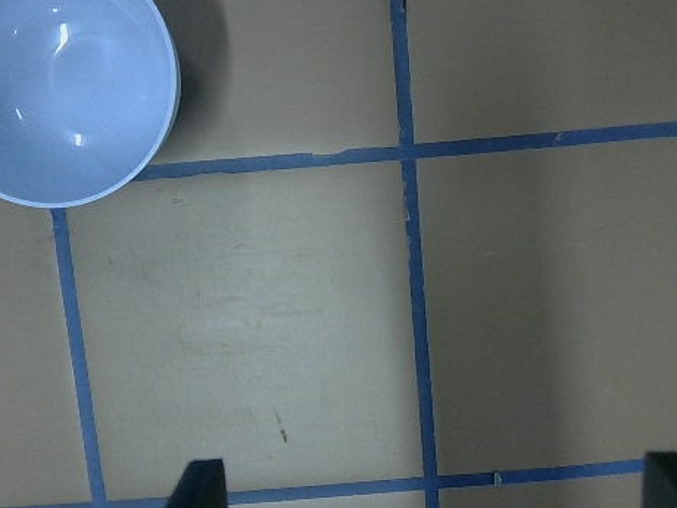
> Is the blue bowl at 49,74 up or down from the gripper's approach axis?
Up.
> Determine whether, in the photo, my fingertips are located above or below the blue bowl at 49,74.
Below.
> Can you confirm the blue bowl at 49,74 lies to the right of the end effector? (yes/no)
No.
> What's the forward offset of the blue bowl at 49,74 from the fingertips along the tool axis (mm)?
296mm.
